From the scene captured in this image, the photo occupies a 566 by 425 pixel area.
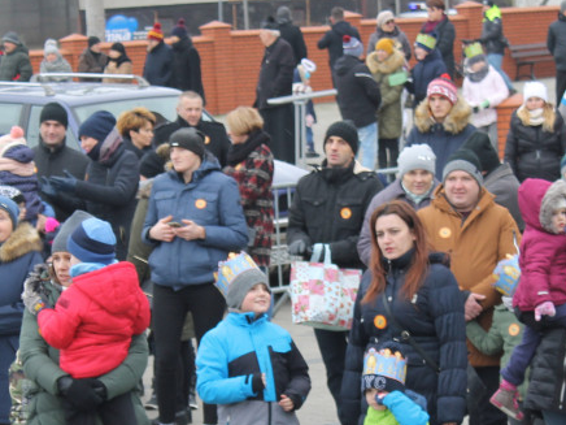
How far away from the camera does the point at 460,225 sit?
9229 millimetres

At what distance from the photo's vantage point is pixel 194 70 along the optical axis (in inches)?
958

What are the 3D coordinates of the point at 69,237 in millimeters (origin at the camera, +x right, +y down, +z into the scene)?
(-973, 112, 7351)

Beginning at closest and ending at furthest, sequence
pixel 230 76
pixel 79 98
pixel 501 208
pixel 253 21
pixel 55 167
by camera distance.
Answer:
1. pixel 501 208
2. pixel 55 167
3. pixel 79 98
4. pixel 230 76
5. pixel 253 21

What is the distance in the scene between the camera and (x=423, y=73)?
22293 millimetres

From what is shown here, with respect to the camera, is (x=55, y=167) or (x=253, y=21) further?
(x=253, y=21)

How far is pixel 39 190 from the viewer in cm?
1121

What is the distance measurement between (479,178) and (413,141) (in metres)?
3.00

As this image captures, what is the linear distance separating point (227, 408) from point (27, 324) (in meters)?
1.12

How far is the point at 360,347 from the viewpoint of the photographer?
7.91 metres

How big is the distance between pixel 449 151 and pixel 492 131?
9324mm

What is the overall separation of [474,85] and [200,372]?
44.1 feet

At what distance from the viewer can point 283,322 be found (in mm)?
15521

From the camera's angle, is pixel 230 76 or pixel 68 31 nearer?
pixel 230 76

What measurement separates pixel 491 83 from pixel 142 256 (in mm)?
10567

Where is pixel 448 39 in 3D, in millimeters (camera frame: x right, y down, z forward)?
(2530, -2636, 25063)

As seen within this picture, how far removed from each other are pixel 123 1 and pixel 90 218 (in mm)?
52276

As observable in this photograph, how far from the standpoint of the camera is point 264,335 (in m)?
7.88

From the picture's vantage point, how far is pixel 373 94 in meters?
20.0

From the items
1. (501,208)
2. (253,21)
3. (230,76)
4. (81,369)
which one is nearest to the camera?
(81,369)

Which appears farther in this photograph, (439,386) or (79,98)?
(79,98)

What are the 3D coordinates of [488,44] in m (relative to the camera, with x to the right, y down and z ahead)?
(3.78, -3.07, 30.16)

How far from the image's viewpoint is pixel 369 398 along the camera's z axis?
7.56 metres
